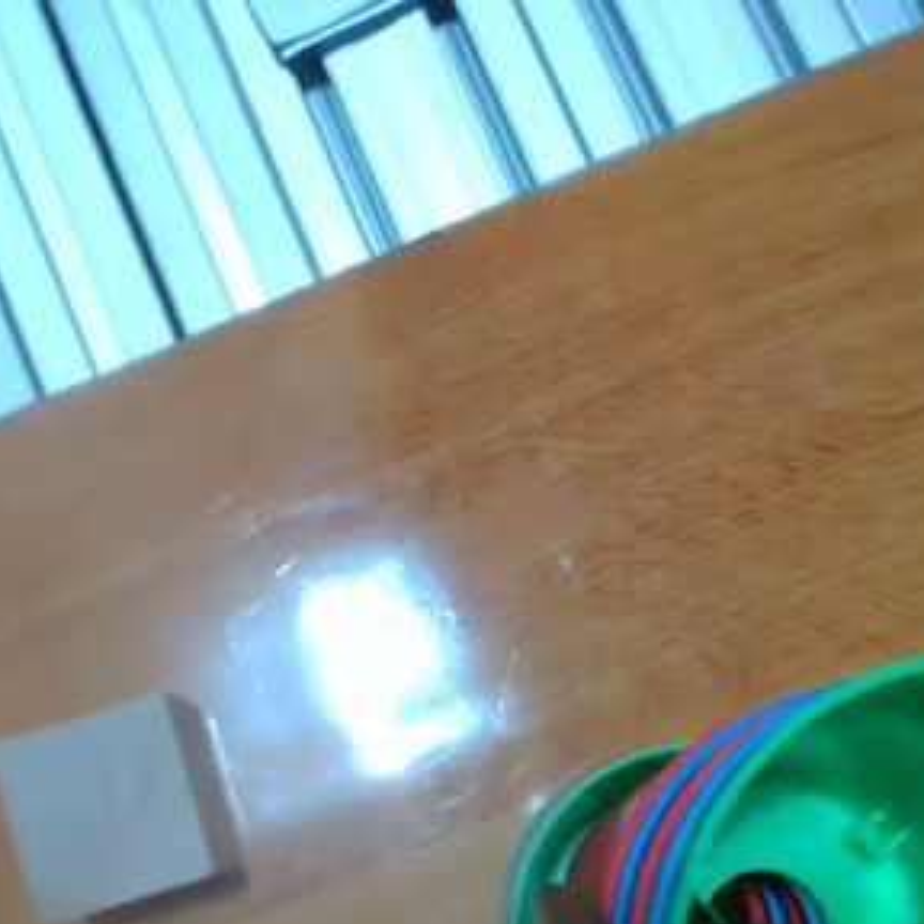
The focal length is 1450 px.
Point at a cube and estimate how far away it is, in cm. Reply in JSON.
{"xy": [117, 806], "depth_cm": 36.7}
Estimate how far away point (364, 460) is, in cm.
43.1
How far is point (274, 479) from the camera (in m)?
0.432
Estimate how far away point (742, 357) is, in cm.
43.0
